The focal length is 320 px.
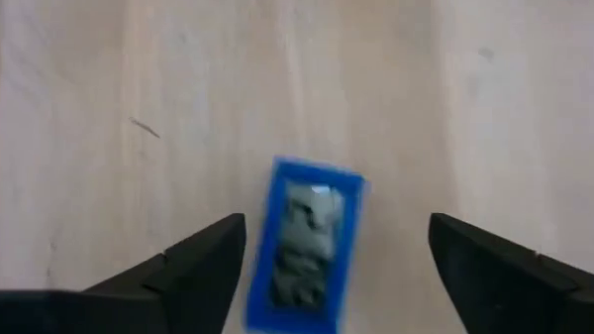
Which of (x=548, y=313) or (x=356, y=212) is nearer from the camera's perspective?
(x=548, y=313)

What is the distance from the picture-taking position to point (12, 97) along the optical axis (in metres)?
0.129

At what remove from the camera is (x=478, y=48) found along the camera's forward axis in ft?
0.500

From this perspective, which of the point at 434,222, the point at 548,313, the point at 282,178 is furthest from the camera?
the point at 282,178

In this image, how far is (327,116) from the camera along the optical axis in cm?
14.0

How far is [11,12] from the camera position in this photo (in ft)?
0.441

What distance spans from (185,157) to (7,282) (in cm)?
7.8

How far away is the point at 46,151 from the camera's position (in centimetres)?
12.7

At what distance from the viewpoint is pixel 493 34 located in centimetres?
15.4

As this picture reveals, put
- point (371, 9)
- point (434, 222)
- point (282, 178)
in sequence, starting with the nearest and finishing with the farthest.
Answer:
point (434, 222) → point (282, 178) → point (371, 9)

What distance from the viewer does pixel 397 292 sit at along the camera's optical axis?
131 millimetres

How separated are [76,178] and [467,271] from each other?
0.141 m

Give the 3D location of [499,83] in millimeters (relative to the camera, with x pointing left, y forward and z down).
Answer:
(-97, 150, -40)

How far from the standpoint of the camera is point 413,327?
0.426 ft

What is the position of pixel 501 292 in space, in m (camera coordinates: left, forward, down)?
(-0.047, 0.071, 0.029)

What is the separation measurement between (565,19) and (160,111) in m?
0.202

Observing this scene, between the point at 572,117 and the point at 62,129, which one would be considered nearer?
the point at 62,129

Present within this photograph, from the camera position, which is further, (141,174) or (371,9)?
(371,9)

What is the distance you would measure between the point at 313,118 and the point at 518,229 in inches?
4.12

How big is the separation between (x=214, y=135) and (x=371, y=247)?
0.265 feet

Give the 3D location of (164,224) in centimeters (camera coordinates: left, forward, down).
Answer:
(5.2, 12.7, 2.3)

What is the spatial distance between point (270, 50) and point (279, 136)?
3.9 cm

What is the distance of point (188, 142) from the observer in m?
0.133
